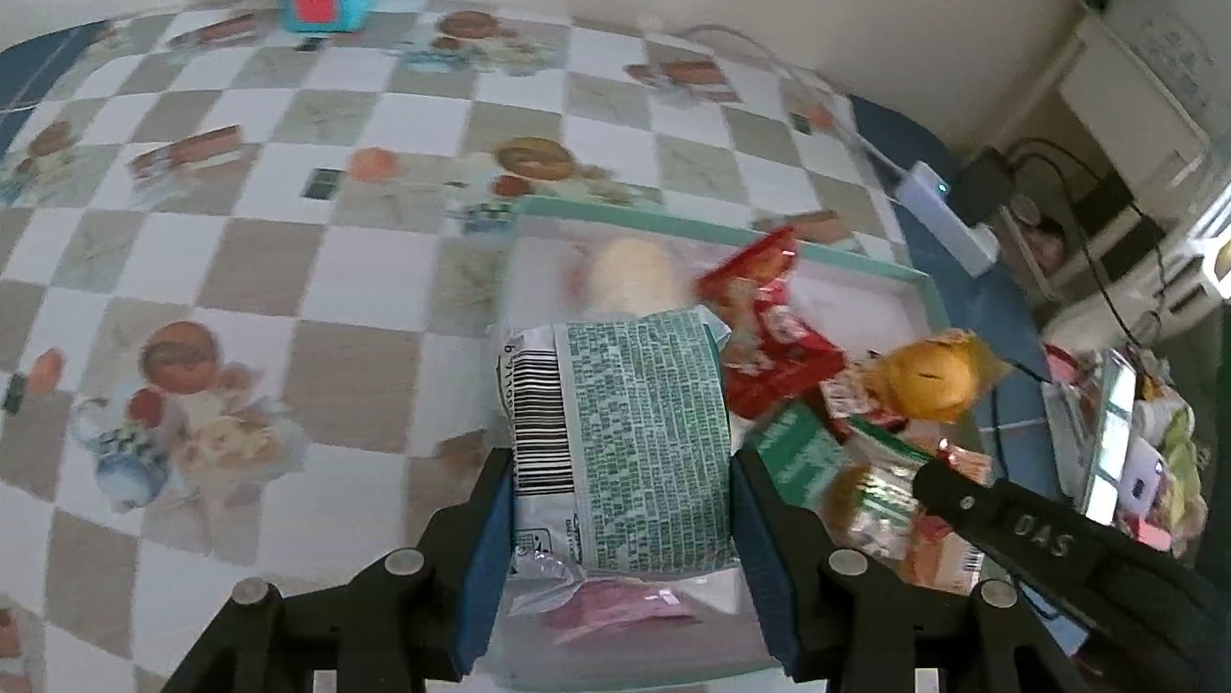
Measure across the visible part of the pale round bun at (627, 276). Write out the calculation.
Actual size ~ 4.8 cm
Edges: (583, 279), (682, 274)
Size in pixels = sqrt((682 - 583)**2 + (279 - 274)**2) = 99 px
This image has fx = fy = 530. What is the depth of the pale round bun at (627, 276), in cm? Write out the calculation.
Distance from the camera = focal length * actual size / size in pixels = 530 * 4.8 / 99 = 25.7 cm
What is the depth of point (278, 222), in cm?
24.9
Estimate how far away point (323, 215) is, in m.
0.259
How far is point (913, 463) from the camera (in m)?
0.252
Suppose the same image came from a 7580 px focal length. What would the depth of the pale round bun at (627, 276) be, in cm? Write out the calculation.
Distance from the camera = focal length * actual size / size in pixels = 7580 * 4.8 / 99 = 367.5 cm
